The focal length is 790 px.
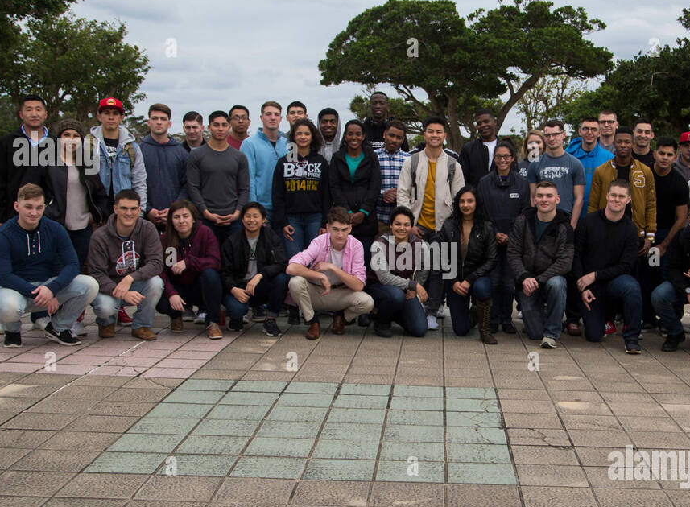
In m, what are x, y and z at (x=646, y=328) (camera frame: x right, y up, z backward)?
(3.28, -0.82, -8.38)

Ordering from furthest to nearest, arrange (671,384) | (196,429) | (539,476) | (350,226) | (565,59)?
(565,59) → (350,226) → (671,384) → (196,429) → (539,476)

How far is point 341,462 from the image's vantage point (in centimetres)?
428

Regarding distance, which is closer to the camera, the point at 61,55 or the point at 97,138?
the point at 97,138

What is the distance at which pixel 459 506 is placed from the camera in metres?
3.67

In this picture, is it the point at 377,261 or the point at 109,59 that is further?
the point at 109,59

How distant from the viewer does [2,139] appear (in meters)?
7.57

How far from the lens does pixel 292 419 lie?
5050mm

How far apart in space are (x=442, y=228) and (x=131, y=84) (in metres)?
37.0

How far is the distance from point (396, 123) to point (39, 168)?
3.66 metres

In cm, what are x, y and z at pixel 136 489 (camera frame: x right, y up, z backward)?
(-101, -115, -389)

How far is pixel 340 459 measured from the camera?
4328mm

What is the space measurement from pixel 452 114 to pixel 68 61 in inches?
737

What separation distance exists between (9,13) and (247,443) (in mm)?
17943

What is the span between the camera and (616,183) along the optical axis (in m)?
7.53

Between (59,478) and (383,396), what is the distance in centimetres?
233

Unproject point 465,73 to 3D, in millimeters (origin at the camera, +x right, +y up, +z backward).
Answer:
(5906, 8753, -38743)

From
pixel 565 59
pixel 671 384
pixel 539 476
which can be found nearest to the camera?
pixel 539 476

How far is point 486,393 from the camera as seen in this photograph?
226 inches

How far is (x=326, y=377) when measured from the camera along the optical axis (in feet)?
20.3

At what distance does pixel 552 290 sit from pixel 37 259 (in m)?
4.70

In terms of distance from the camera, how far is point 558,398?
18.3 ft
